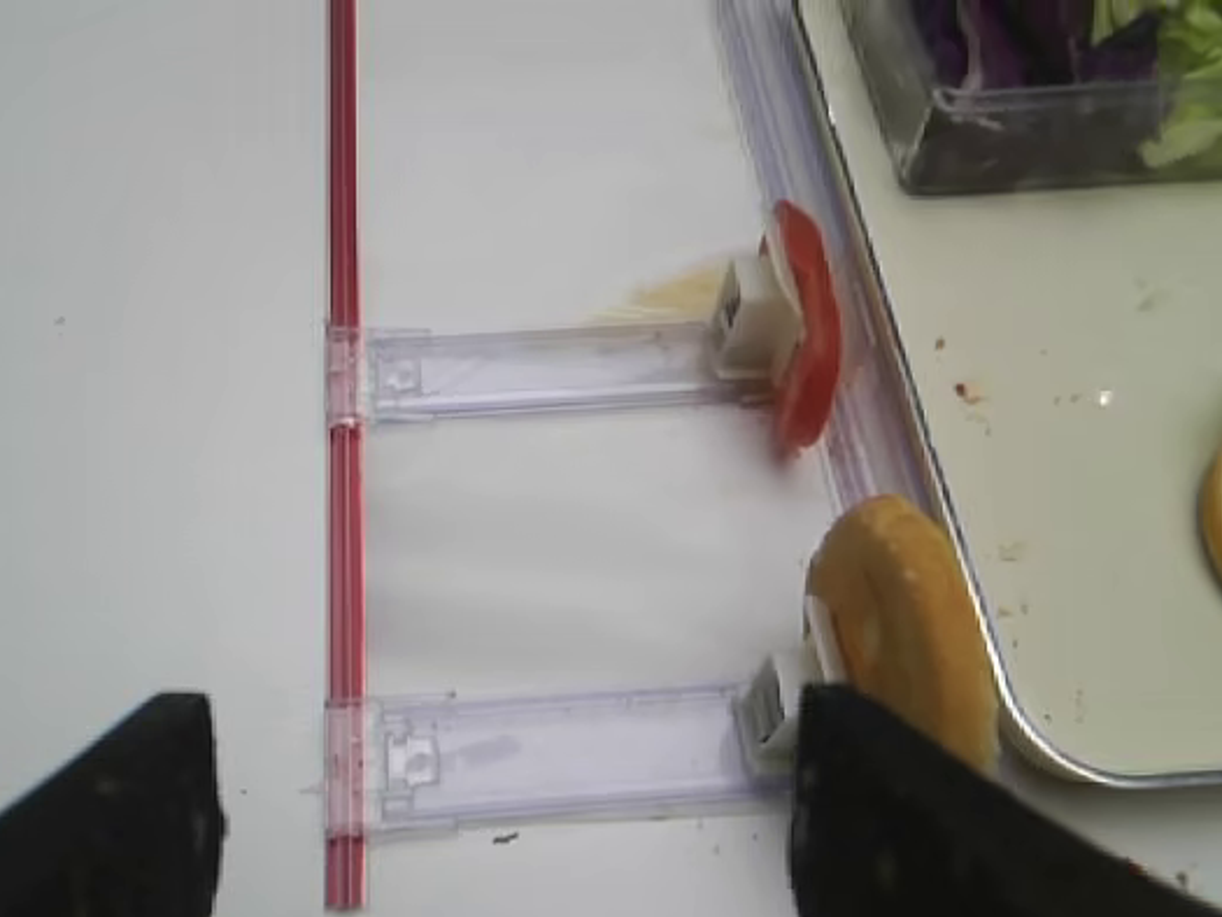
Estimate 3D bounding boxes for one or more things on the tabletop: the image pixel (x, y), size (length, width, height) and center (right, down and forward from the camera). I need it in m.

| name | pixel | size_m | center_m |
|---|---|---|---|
| red plastic strip | [806, 392] | [0.076, 0.016, 0.050] | [0.058, -0.035, 0.381] |

